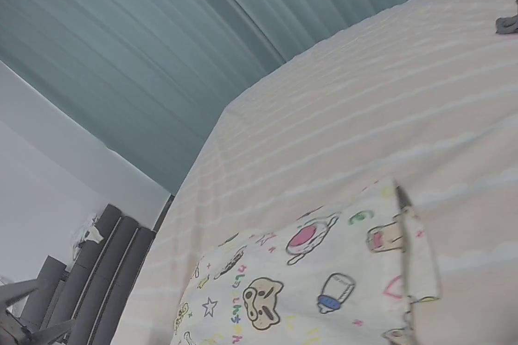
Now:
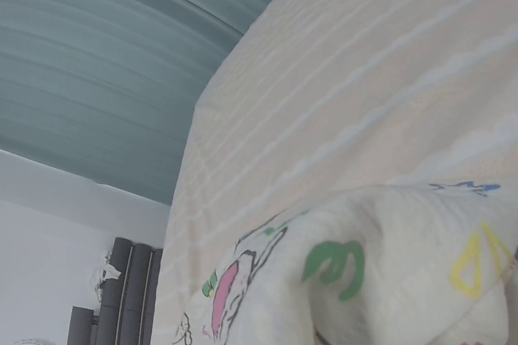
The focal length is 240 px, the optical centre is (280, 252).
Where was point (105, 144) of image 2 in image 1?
[128, 115]
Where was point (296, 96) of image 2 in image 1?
[311, 138]
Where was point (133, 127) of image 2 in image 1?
[159, 108]
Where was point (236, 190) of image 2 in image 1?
[247, 193]
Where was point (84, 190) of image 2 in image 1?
[93, 150]
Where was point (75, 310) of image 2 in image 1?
[49, 260]
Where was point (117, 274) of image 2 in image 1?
[99, 238]
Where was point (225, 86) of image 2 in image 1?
[256, 104]
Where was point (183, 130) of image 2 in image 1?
[204, 126]
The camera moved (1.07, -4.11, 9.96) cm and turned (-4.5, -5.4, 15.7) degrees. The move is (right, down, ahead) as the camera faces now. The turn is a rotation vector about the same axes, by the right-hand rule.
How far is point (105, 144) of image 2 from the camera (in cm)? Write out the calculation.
In image 1: (128, 115)
Lens distortion: too large to triangulate
Depth by eye ≈ 150.6 cm
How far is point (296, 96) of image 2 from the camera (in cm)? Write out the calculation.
In image 1: (311, 138)
Lens distortion: too large to triangulate
Depth by eye ≈ 29.3 cm
